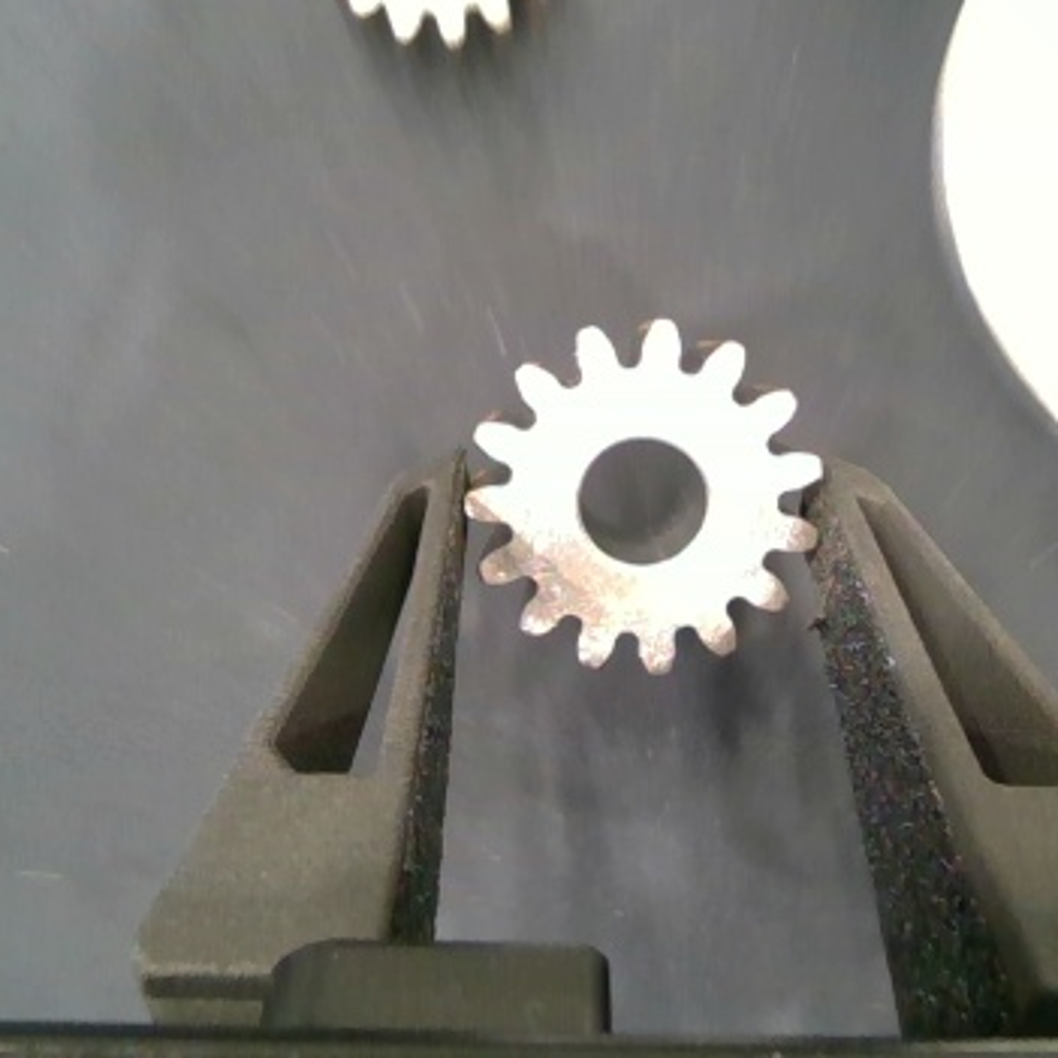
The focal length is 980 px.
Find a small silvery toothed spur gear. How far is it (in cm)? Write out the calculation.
Location: (661, 405)
Opposite edges: (630, 631), (662, 319)
Apparent span = √((662 - 630)² + (631 - 319)²) = 314 px
Real span ≈ 3.7 cm
Distance from the camera = focal length × real span / apparent span = 980 × 3.7 / 314 = 11.5 cm
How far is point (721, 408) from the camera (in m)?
0.113
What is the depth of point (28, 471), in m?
0.173
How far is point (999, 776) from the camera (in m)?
0.086
